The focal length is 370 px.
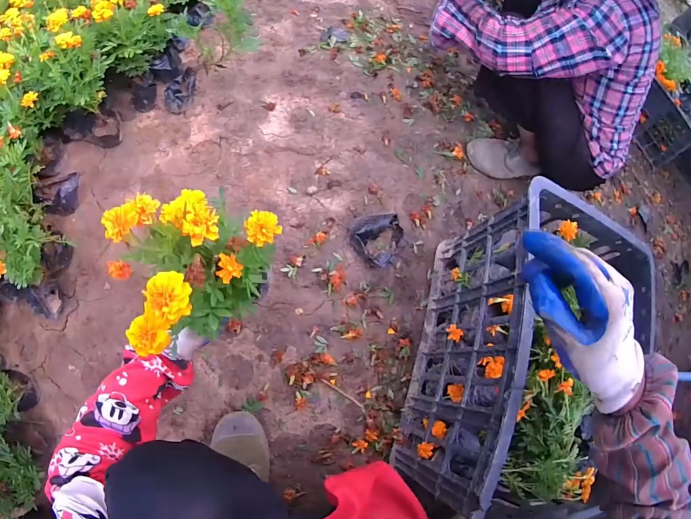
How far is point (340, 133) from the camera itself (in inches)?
28.07

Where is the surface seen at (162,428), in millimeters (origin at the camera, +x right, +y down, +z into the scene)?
(-287, 283, 495)

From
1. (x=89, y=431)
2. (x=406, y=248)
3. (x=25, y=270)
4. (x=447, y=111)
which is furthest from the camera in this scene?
(x=447, y=111)

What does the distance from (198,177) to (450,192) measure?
1.676 feet

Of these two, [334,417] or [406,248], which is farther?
[406,248]

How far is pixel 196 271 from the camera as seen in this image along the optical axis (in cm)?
26.5

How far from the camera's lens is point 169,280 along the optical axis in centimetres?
22.1

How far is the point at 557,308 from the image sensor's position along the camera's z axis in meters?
0.23

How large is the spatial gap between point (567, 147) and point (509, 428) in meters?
0.61

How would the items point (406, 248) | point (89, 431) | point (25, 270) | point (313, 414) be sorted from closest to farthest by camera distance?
point (89, 431)
point (25, 270)
point (313, 414)
point (406, 248)

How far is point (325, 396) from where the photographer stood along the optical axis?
570mm

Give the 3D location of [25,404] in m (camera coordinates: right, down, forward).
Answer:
(-0.533, 0.265, 0.406)

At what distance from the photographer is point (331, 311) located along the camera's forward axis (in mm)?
613

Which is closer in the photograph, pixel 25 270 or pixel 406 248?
pixel 25 270

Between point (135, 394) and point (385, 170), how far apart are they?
599mm

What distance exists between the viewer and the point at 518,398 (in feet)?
1.13

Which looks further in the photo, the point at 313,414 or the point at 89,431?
the point at 313,414

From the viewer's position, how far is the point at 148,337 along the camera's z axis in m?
0.24

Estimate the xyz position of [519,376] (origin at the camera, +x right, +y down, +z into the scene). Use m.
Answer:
(0.194, 0.128, 0.354)

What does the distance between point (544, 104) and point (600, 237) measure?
0.954 feet

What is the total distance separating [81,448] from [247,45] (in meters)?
0.66

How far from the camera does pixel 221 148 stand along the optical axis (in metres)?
0.65

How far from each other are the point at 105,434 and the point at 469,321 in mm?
497
